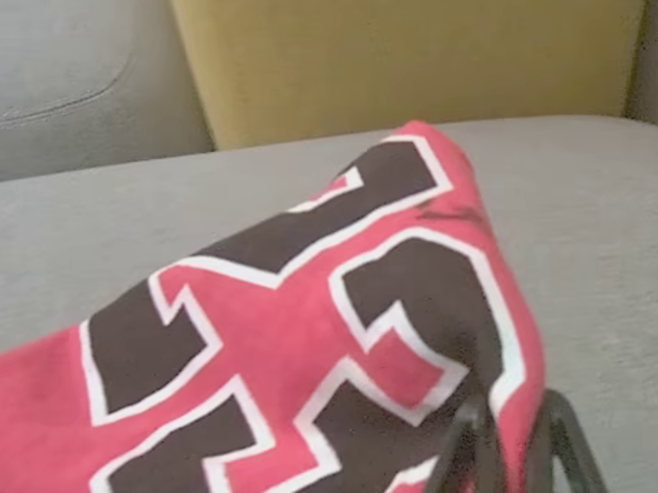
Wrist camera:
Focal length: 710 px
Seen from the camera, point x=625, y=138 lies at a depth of 0.403 meters.
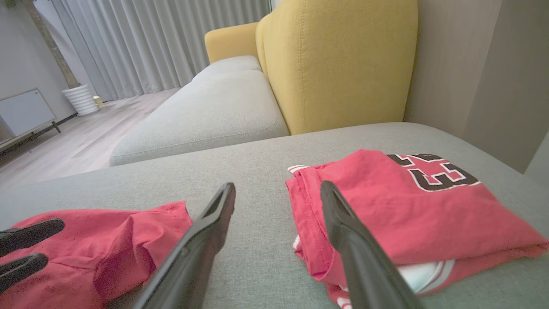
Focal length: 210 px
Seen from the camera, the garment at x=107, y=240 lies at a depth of 0.191 meters.
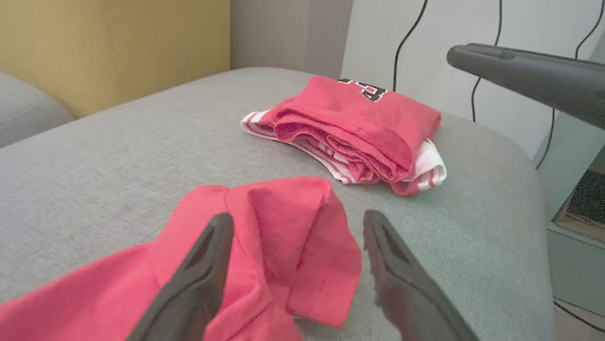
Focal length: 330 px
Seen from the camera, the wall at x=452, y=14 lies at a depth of 0.722 meters.
